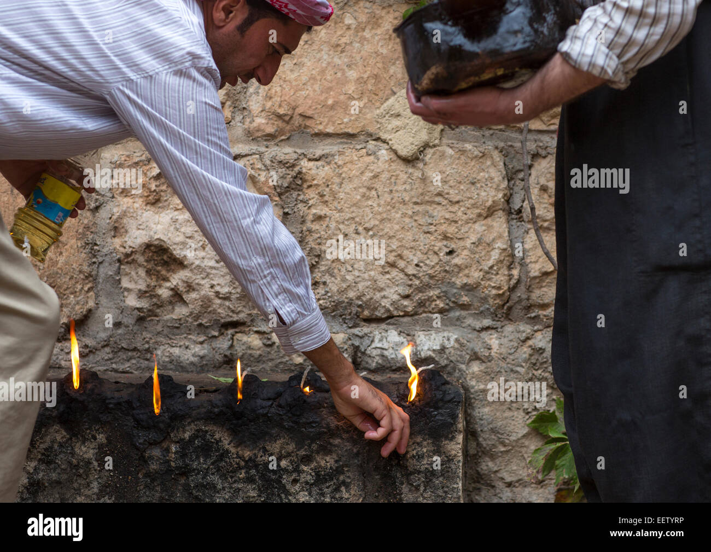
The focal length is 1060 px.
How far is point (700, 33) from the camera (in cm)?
148.2
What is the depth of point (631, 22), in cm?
139.0
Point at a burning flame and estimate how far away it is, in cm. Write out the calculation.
Location: (74, 354)
Edge pixels: (71, 318), (77, 388)
Span in pixels = sqrt((77 - 71)^2 + (388 - 318)^2) = 70 px
Physical span ≈ 13.9 cm
Distance = focal length * physical span / span in pixels = 1060 * 13.9 / 70 = 210.5 cm
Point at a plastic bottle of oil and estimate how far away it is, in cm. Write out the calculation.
Location: (45, 212)
Edge pixels: (23, 253), (75, 158)
Span in pixels = sqrt((75 - 23)^2 + (253 - 158)^2) = 108 px
Physical span ≈ 19.5 cm
Distance = focal length * physical span / span in pixels = 1060 * 19.5 / 108 = 191.4 cm
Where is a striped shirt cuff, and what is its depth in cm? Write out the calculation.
Location: (593, 56)
Edge pixels: (567, 32), (627, 86)
Span in pixels = sqrt((627 - 567)^2 + (86 - 32)^2) = 81 px
Physical span ≈ 10.7 cm
Distance = focal length * physical span / span in pixels = 1060 * 10.7 / 81 = 140.0 cm
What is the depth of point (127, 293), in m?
2.41
